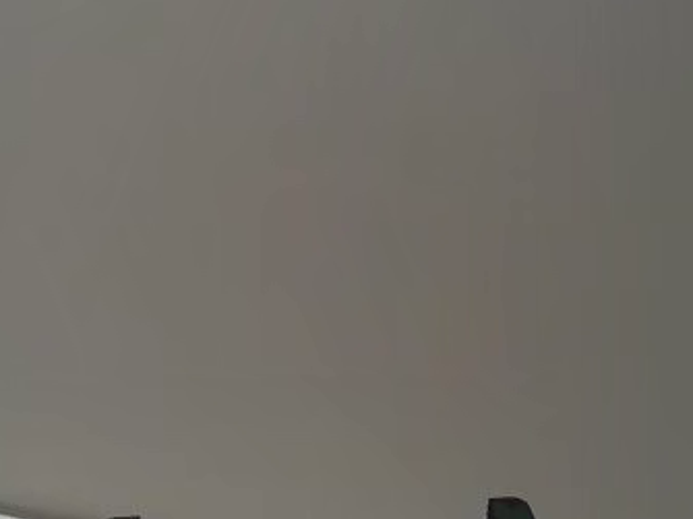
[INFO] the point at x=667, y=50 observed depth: 0.347 m
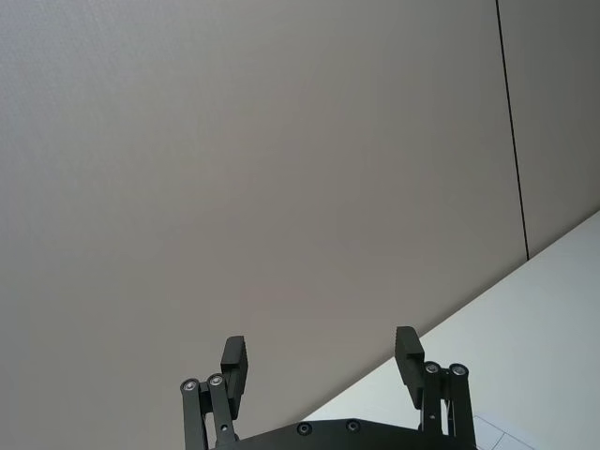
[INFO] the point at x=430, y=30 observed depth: 0.380 m
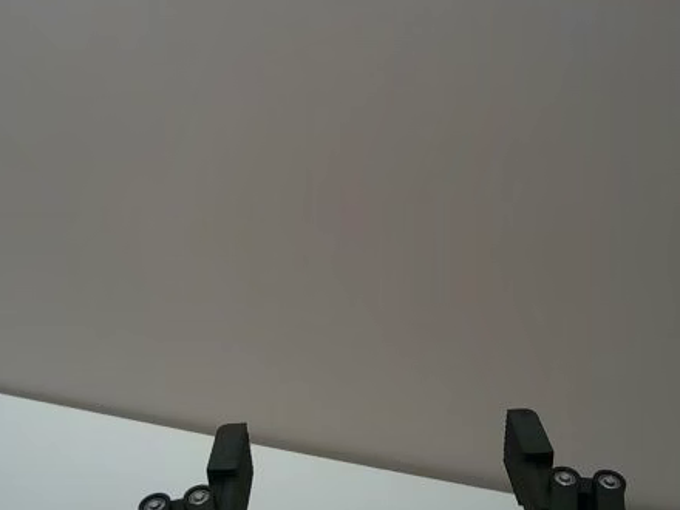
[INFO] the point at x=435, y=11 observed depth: 0.348 m
